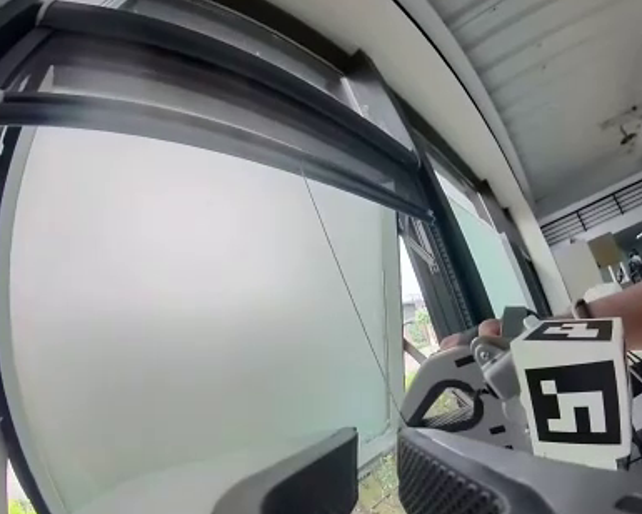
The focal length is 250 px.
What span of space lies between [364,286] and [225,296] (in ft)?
1.151

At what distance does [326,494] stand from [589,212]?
515.3cm

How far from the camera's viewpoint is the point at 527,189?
8.380 feet

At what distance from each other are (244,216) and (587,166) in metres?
4.351

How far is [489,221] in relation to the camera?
193.4cm

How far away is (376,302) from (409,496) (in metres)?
0.608

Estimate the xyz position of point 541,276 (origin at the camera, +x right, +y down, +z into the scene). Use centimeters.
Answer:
(252.8, 11.4, 223.7)

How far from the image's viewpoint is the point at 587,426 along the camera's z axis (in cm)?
6.4

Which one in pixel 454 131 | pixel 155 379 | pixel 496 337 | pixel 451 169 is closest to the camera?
pixel 496 337

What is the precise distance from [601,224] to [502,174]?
2746 millimetres

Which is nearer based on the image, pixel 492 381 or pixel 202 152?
pixel 492 381

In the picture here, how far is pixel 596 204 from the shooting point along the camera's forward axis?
8.800ft

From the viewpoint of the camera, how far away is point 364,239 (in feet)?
2.215

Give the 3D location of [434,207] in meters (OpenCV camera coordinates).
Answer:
(0.300, -0.143, 0.643)

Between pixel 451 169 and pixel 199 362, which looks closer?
pixel 199 362

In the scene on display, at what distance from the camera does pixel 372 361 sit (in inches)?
24.52

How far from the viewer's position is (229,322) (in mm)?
425

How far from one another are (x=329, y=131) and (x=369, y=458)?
0.769 m

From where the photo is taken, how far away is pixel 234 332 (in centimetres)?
42.6

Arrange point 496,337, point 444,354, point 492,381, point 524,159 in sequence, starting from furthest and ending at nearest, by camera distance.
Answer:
point 524,159
point 444,354
point 496,337
point 492,381

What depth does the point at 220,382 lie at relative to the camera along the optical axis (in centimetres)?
39.3

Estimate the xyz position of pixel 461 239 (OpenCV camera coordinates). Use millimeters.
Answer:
(367, -59, 609)

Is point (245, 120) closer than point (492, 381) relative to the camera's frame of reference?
No
